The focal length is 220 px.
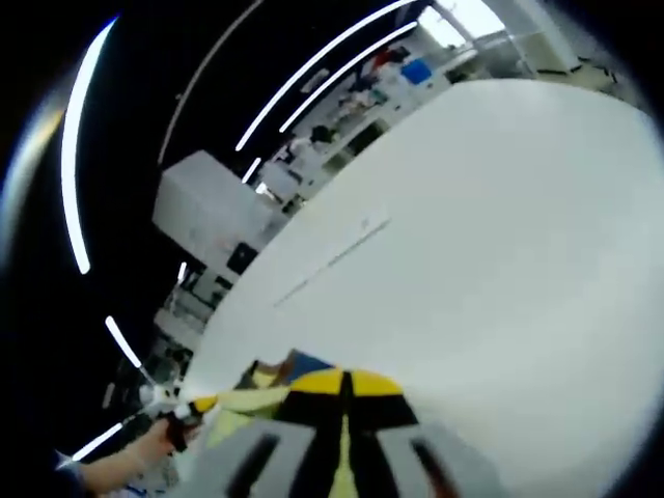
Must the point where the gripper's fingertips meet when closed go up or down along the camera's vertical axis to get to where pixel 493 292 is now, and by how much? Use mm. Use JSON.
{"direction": "up", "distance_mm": 39}

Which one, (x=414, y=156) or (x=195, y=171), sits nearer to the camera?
(x=414, y=156)

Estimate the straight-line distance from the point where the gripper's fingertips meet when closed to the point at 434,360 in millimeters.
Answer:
51

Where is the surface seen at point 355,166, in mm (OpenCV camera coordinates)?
(44, -355, 703)

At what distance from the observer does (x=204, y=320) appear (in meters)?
4.872

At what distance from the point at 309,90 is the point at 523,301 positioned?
675.0 centimetres

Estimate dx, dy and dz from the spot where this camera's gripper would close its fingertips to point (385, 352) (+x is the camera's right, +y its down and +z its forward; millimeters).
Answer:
(23, 13, 37)

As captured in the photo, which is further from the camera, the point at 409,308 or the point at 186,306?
the point at 186,306

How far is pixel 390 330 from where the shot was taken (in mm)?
176

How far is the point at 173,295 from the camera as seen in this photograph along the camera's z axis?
4472 mm

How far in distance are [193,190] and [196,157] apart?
78.4 cm

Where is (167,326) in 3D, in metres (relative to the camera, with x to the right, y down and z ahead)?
(-4.493, 1.489, 4.118)

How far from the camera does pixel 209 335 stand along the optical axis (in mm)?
1069

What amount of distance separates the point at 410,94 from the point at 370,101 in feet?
11.791

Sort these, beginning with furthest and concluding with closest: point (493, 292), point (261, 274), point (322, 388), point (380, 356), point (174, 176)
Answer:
point (174, 176) > point (261, 274) > point (380, 356) > point (493, 292) > point (322, 388)

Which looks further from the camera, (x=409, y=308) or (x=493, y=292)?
(x=409, y=308)

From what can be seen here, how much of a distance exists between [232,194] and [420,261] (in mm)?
3279

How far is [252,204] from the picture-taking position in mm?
2990

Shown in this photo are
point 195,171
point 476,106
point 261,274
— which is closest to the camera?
point 476,106

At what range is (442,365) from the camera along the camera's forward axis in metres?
0.122

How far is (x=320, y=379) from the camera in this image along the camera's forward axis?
0.099 meters

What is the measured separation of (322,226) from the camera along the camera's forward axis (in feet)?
1.725

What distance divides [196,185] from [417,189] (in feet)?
10.277

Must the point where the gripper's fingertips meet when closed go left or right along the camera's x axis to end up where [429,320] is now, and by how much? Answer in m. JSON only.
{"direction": "right", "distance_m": 0.054}

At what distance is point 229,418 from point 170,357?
17.768 ft

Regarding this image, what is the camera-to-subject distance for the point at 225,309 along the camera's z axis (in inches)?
40.72

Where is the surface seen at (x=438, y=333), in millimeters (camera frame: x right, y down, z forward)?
(68, 46, 139)
